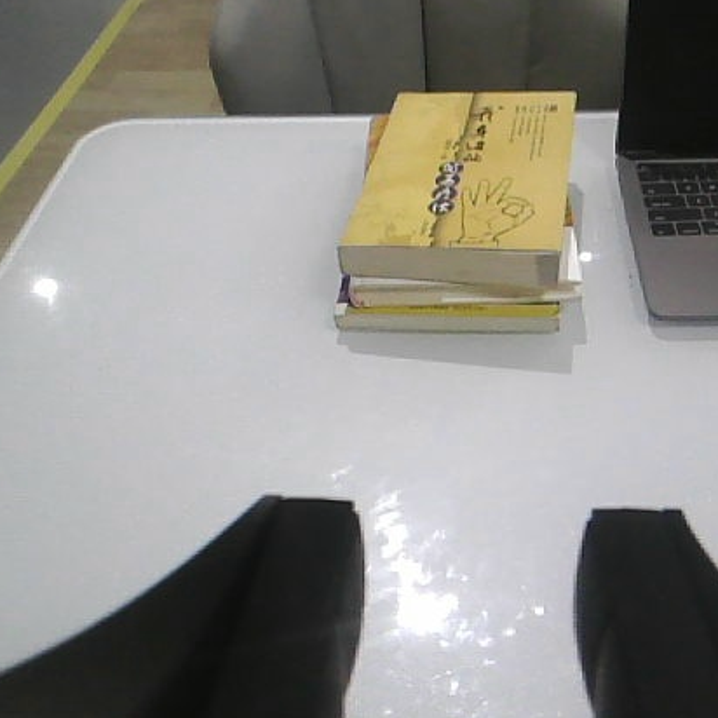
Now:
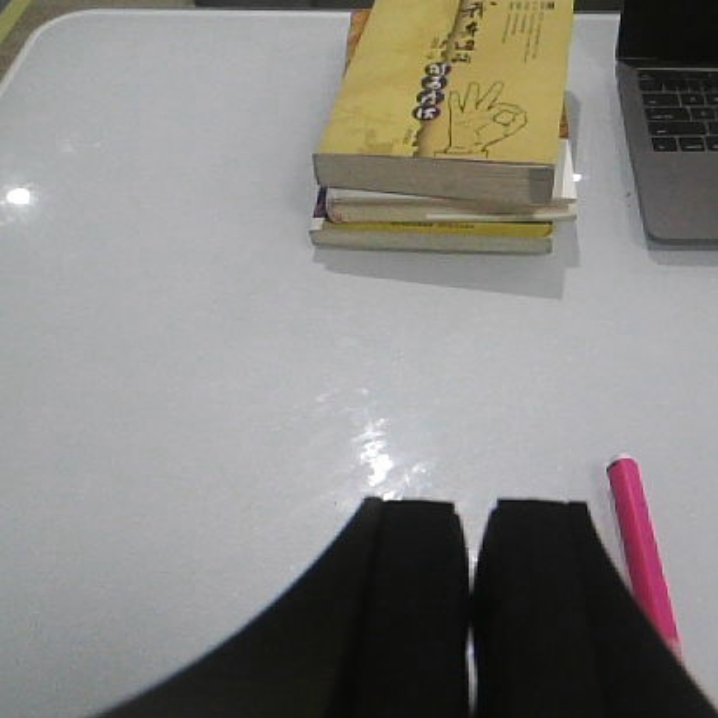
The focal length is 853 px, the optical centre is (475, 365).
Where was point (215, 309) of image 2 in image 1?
[245, 390]
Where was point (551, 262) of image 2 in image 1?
[560, 339]
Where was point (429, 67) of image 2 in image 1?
[443, 166]
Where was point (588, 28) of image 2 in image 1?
[588, 126]
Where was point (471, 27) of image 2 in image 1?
[481, 129]
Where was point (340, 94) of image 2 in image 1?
[361, 192]
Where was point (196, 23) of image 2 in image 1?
[227, 130]
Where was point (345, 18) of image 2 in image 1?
[366, 123]
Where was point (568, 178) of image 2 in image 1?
[574, 262]
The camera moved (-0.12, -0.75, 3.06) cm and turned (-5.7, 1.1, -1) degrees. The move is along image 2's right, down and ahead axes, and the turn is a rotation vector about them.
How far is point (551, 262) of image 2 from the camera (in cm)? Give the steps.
Same point in image 1: (560, 339)
Lens distortion: small
Corrected for the turn = (560, 339) rotated by (5.7, -1.1, 1) degrees = (545, 255)
Disparity in y = 255 - 262 = -7 px, too small to triangulate
Estimated depth ~ 54.2 cm
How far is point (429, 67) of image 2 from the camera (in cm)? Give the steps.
Same point in image 1: (443, 166)
Lens distortion: small
Corrected for the turn = (443, 166) rotated by (5.7, -1.1, 1) degrees = (430, 73)
Disparity in y = 73 - 67 = 6 px, too small to triangulate
Estimated depth ~ 56.7 cm
